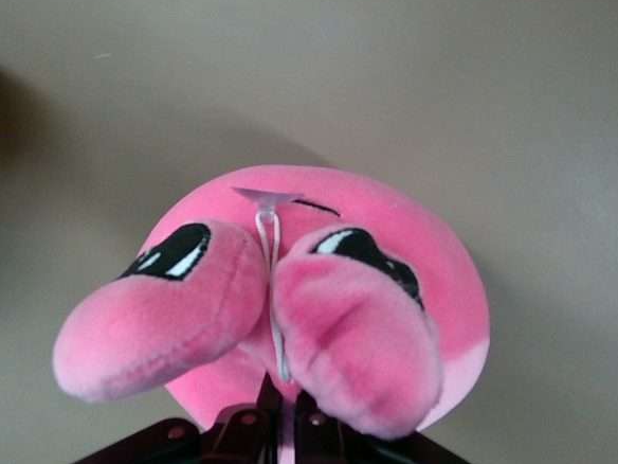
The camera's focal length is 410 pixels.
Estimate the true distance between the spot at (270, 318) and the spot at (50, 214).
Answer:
roughly 30.7 cm
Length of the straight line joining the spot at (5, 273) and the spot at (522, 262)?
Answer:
roughly 44.0 cm
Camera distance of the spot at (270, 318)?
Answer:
roughly 12.7 cm
